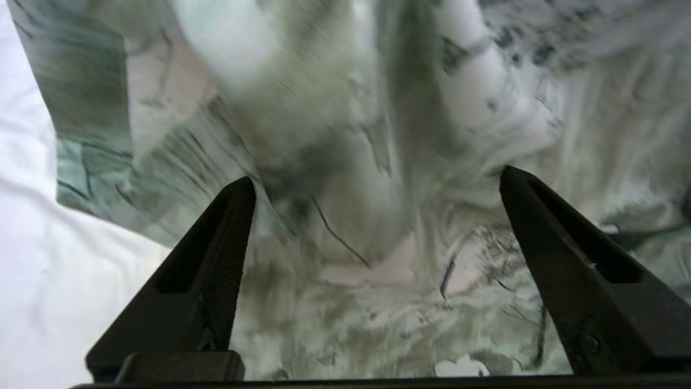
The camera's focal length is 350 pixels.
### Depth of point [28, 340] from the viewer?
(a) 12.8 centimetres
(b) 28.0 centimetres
b

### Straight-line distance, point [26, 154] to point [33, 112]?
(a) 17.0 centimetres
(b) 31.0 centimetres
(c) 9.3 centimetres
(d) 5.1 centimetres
d

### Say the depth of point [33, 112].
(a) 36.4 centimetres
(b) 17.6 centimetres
a

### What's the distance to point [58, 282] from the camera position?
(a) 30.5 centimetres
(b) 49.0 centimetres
a

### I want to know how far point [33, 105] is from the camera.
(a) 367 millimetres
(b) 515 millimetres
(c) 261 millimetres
a

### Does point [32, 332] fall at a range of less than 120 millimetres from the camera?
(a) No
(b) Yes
a

